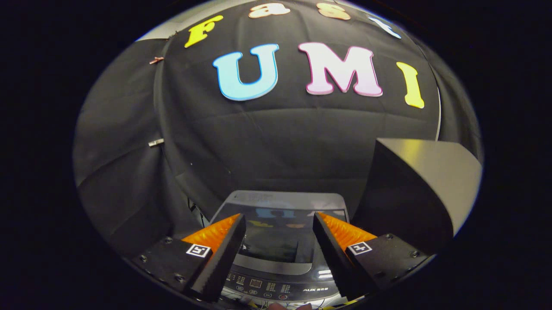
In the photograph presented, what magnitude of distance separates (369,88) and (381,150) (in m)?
0.452

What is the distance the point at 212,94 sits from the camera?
54.3 cm

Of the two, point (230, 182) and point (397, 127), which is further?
point (230, 182)

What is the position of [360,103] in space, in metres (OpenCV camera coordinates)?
(0.347, -0.283, 0.488)

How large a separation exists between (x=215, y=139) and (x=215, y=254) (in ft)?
2.241

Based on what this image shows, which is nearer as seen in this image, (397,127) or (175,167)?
(397,127)

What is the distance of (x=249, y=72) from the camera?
47.9 cm

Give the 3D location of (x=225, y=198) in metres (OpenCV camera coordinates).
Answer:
(-0.366, 0.288, 0.868)

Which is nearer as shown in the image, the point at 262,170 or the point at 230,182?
the point at 262,170

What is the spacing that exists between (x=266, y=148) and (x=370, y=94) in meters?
0.562

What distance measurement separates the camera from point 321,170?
2.184 feet

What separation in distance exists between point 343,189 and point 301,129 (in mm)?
440

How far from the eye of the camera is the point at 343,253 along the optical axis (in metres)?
0.068

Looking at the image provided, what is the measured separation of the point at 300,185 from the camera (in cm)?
72.5

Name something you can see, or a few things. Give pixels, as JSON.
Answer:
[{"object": "control panel", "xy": [276, 287]}, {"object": "large dark box", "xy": [414, 189]}, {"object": "metal clip", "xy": [156, 142]}, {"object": "grey top-loading washing machine", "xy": [280, 200]}]

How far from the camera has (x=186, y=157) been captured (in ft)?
2.448

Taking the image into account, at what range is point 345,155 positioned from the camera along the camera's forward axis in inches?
24.08

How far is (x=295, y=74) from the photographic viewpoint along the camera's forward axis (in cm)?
47.0
